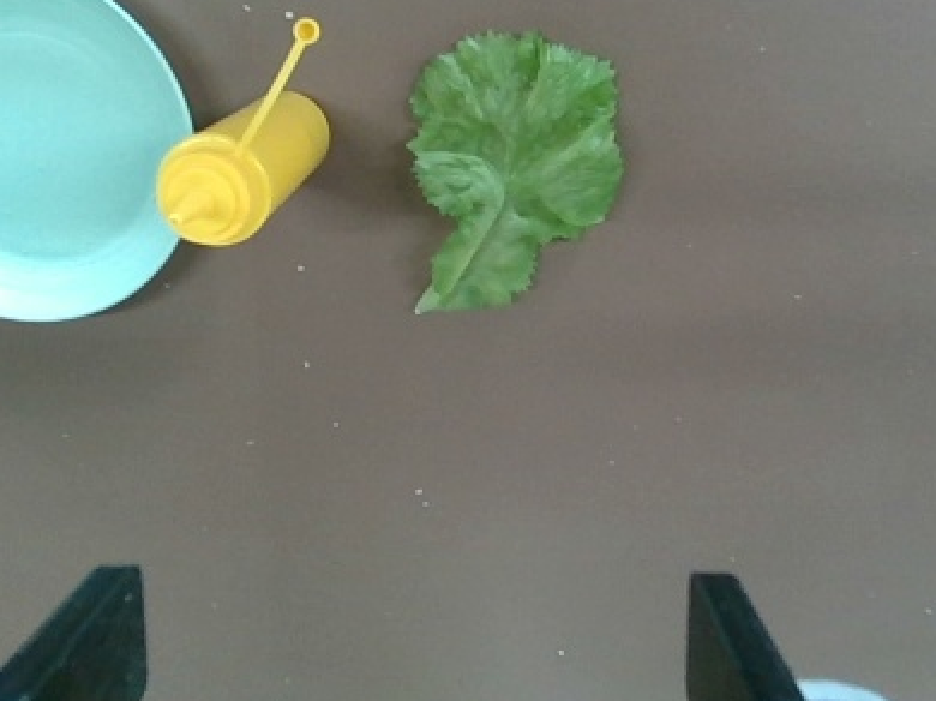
To slide the yellow conical squeeze bottle near column 226, row 178 away from the green lettuce leaf, which way should I push it, left or right, from the camera's view?
left

Suppose the yellow conical squeeze bottle near column 226, row 178 gets nudged to the right in the picture; would it end up more centred?
yes

